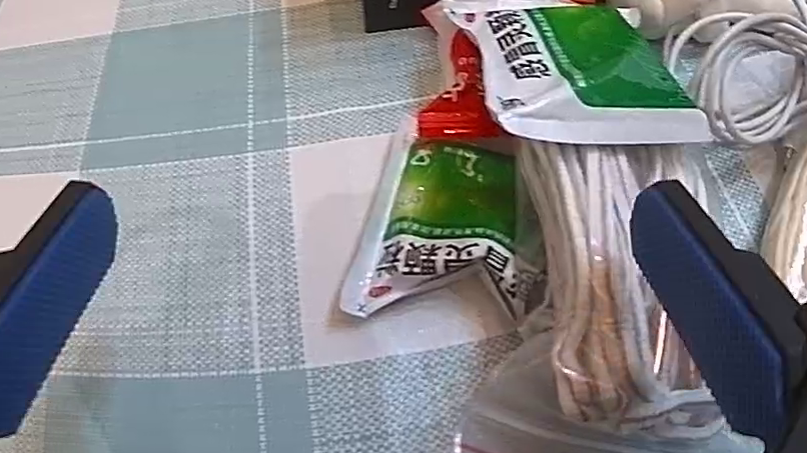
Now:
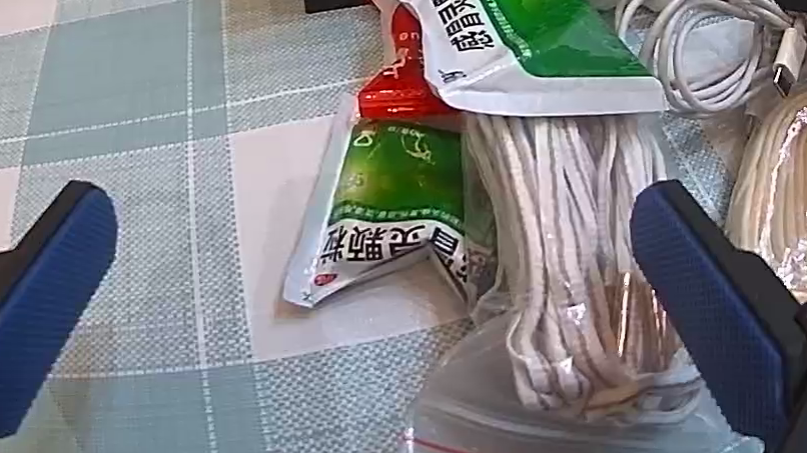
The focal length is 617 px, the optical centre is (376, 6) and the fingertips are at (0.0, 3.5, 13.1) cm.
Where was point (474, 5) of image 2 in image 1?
[531, 34]
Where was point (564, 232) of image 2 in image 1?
[611, 254]
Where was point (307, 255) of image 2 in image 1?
[363, 267]
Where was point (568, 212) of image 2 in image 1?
[615, 236]
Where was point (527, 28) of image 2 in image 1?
[581, 59]
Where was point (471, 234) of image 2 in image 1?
[521, 253]
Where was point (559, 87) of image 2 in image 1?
[611, 116]
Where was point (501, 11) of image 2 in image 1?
[557, 41]
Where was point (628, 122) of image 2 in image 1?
[673, 151]
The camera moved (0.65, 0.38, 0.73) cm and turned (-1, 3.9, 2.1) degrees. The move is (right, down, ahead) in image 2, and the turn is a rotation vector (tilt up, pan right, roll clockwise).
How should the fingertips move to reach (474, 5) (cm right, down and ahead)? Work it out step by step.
In image 1: (531, 34)
Lens distortion: too large to triangulate
Depth by eye ~ 17.4 cm
Right of the camera = (x - centre x) * depth / focal length = (474 - 376) * 17.4 / 617 = 2.8 cm
Down from the camera = (y - centre y) * depth / focal length = (5 - 6) * 17.4 / 617 = 0.0 cm
From the fingertips = (right, down, depth) - fingertips = (2.8, 0.0, 17.4) - (0.0, 3.5, 13.1) = (2.8, -3.5, 4.3) cm
If I closed now, would that point be between the fingertips? no
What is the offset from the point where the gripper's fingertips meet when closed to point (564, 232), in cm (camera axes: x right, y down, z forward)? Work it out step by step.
In image 1: (611, 254)
Lens distortion: too large to triangulate
Depth by eye ~ 12.0 cm
Right of the camera ~ 4.0 cm
Down from the camera ~ 4.8 cm
From the fingertips = (right, down, depth) - fingertips = (4.0, 4.8, 12.0) - (0.0, 3.5, 13.1) = (4.0, 1.3, -1.1) cm
If I closed now, would that point be between the fingertips? maybe
